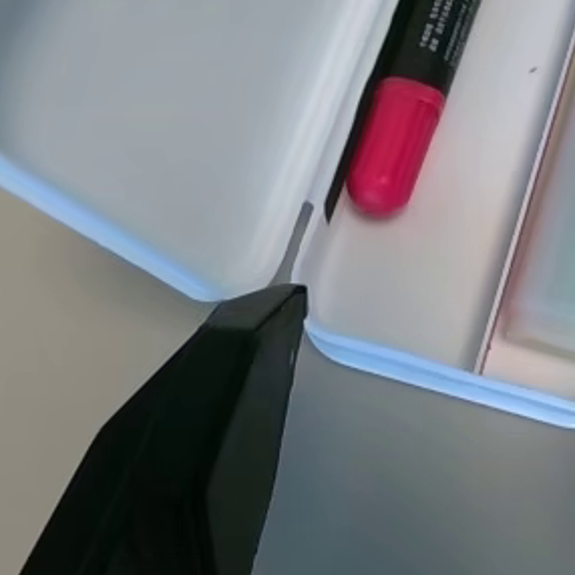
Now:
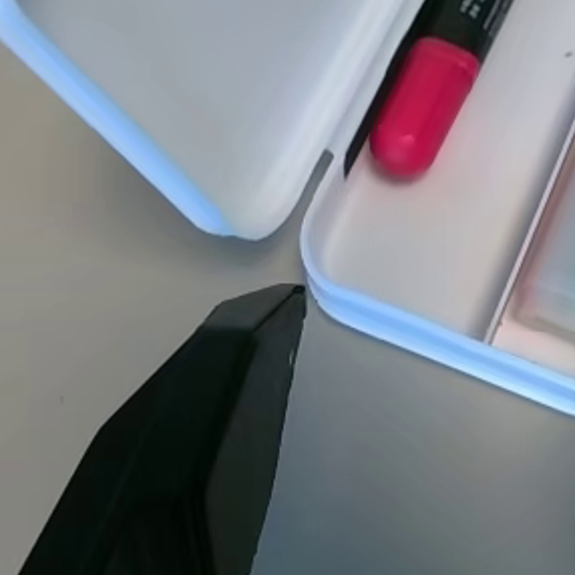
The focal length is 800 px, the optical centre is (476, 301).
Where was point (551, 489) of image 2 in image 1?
[552, 501]
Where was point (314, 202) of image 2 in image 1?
[300, 252]
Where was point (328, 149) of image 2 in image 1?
[308, 201]
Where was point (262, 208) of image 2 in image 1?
[250, 268]
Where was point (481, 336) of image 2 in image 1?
[471, 364]
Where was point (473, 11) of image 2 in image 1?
[432, 44]
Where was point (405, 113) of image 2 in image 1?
[376, 154]
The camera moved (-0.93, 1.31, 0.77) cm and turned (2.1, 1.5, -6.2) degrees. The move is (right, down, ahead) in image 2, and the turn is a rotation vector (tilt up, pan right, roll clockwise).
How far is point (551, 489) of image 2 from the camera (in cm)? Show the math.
In image 1: (552, 501)
Lens distortion: small
Without the rotation = (552, 501) rotated by (-2.1, -1.5, 6.2) degrees = (508, 538)
Shift in y = 538 - 489 = 49 px
Pixels from centre = 538 - 301 = 237 px
Depth = (focal length · move down - pixels from centre · move ahead) / shift = (800 · 1.31 - 237 · 0.77) / 49 = (1048 - 182.49) / 49 = 865.51 / 49 = 17.7 cm
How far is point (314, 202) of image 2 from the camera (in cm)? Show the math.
In image 1: (300, 252)
Lens distortion: small
Without the rotation = (300, 252) rotated by (-2.1, -1.5, 6.2) degrees = (283, 261)
Shift in y = 261 - 202 = 59 px
Pixels from centre = 261 - 301 = -40 px
Depth = (focal length · move down - pixels from centre · move ahead) / shift = (800 · 1.31 - (-40) · 0.77) / 59 = (1048 - (-30.8)) / 59 = 1078.8 / 59 = 18.3 cm
